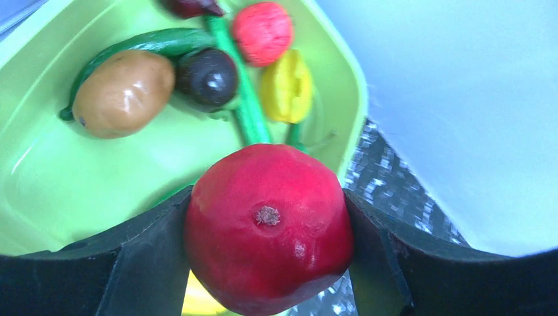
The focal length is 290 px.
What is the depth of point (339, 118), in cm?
36.5
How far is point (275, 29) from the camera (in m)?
0.302
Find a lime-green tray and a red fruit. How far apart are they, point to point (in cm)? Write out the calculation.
Lime-green tray: at (82, 181), depth: about 24.6 cm
Red fruit: at (268, 232), depth: about 9.4 cm
Gap in the image plane: about 16.5 cm
Depth gap = 24.6 - 9.4 = 15.2 cm
Straight-line distance = sqrt(gap in the image plane^2 + depth gap^2) = sqrt(16.5^2 + 15.2^2) = 22.4 cm
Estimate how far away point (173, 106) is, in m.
0.297
